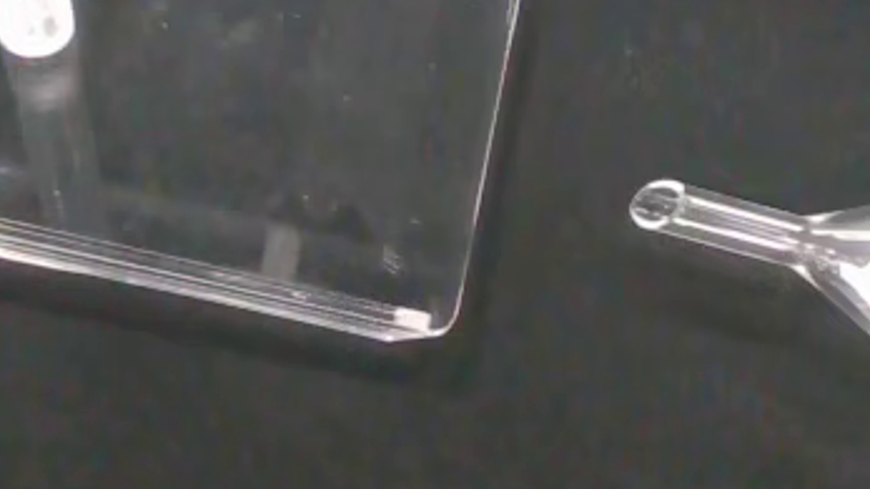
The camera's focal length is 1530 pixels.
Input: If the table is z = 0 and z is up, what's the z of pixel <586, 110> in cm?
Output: 0.0 cm
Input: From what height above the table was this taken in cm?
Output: 30.0 cm
